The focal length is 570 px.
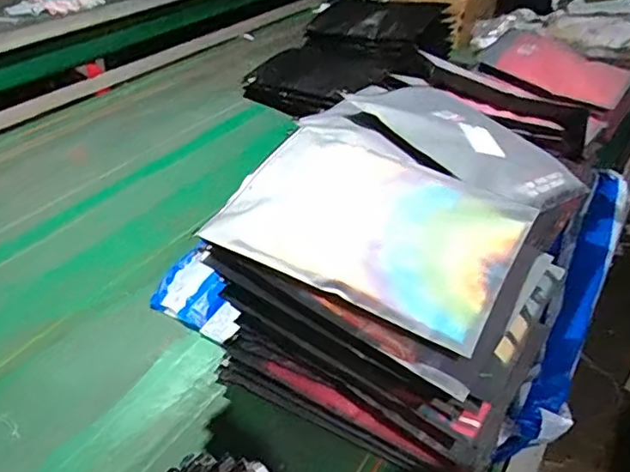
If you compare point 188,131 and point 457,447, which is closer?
point 457,447

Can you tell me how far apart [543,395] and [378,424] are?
0.700 feet

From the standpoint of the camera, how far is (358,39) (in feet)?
4.973

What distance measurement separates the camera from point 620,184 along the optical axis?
3.792 ft

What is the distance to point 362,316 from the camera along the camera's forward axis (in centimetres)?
58.5

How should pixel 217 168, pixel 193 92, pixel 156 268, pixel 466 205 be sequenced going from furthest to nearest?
pixel 193 92 → pixel 217 168 → pixel 156 268 → pixel 466 205

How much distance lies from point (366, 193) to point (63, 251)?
685 millimetres

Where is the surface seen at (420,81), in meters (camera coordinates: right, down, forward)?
(0.196, -0.288, 1.064)

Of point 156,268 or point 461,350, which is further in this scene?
point 156,268

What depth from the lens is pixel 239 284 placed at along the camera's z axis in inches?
25.94

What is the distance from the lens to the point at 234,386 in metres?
0.754

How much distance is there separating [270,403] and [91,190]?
2.431 ft

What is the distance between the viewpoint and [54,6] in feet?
6.478

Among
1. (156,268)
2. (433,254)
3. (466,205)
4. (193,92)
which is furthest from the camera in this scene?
(193,92)

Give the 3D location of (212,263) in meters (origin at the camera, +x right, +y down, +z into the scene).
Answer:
(-0.122, 0.033, 0.673)

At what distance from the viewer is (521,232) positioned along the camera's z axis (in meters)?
0.653

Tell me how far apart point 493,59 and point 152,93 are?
94.2 centimetres

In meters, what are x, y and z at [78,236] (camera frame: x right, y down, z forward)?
(-0.457, 0.001, 1.094)

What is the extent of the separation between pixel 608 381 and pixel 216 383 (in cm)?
165.1

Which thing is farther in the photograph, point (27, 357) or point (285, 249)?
point (27, 357)

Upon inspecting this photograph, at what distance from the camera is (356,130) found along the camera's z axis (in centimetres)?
82.8

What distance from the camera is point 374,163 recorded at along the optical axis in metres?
0.723

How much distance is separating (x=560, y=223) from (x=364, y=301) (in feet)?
2.025
